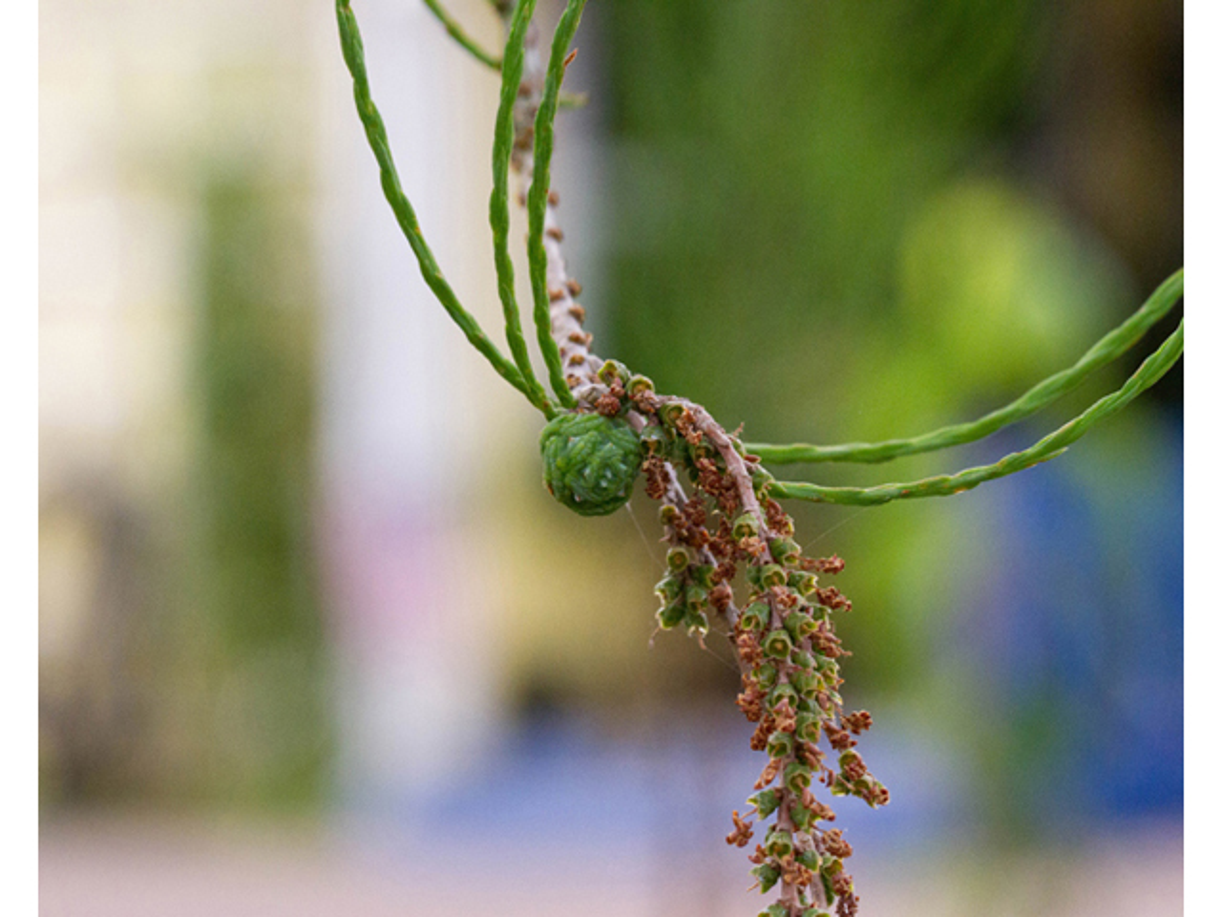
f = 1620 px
### What gripper opening do I need for the green cone? Roughly is fine.
13 millimeters

### Determine the physical width of the slender green shoot at 1003,413. Roughly is fine.
2 millimeters

### From where this photo was taken, how far away is the green cone? Roughly is fine.
186 millimeters

### The slender green shoot at 1003,413 is how far from the green cone at 589,461? Roughly is fine.
50 millimeters

